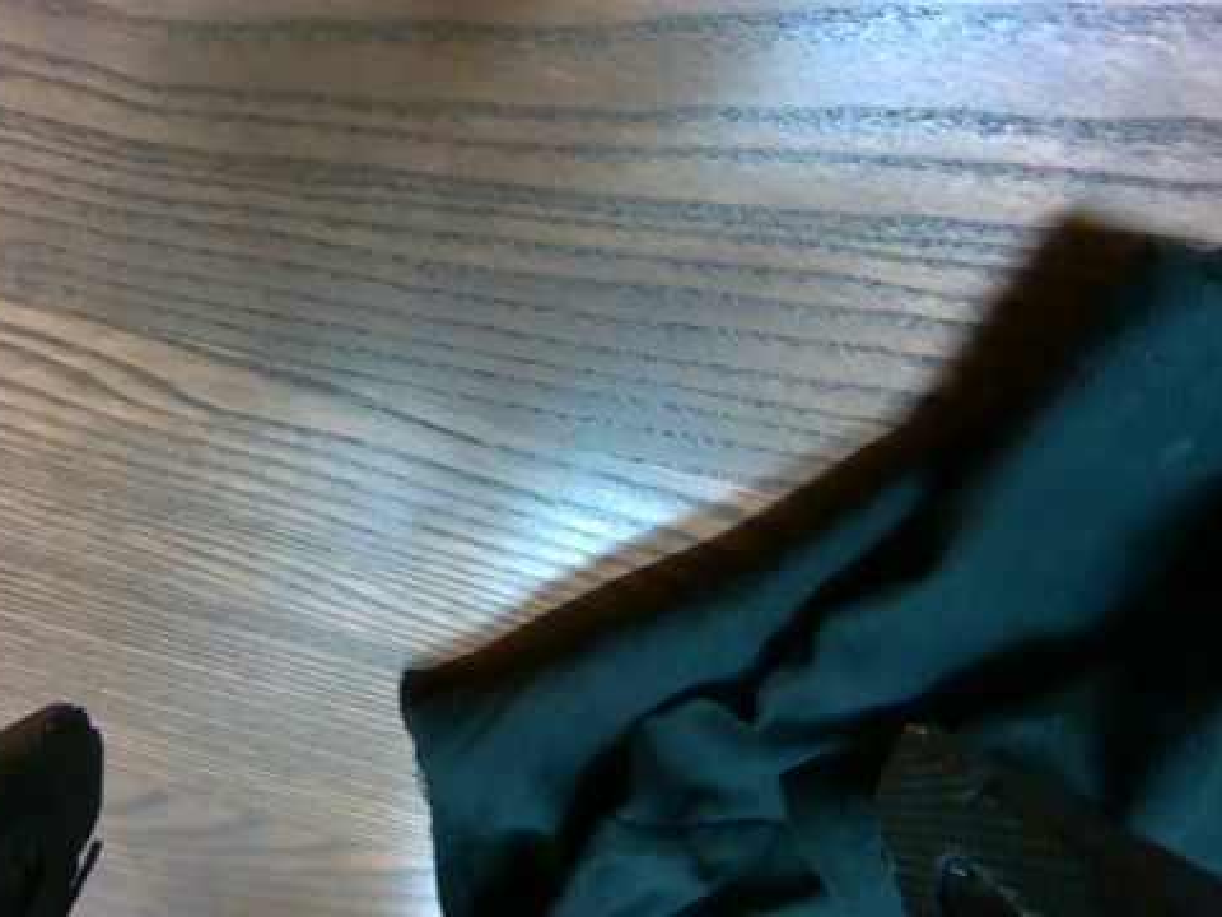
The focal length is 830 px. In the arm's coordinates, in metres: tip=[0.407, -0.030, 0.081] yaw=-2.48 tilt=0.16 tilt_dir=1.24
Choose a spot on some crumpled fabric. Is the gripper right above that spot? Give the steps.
Crumpled fabric: at (1004, 510)
Where the gripper would land: (552, 408)
Gap right in the picture ≈ 0.087 m
Gap up in the picture ≈ -0.009 m
Picture right, in the arm's axes = (cos(yaw), sin(yaw)) = (cos(-2.48), sin(-2.48)) = (-0.789, -0.614)
Picture up, in the arm's axes = (-sin(yaw), cos(yaw)) = (0.614, -0.789)
Move = gap right · picture right + gap up · picture up = 0.087 · (-0.789, -0.614) + (-0.009) · (0.614, -0.789) = (-0.074, -0.046) m
Goal = tip + move = (0.407, -0.030) + (-0.074, -0.046) = (0.333, -0.076) m
Length of the move = √((-0.074)² + (-0.046)²) = 0.087 m
Lined up (within 0.02 m)? 0.087 ≥ 0.02, so no
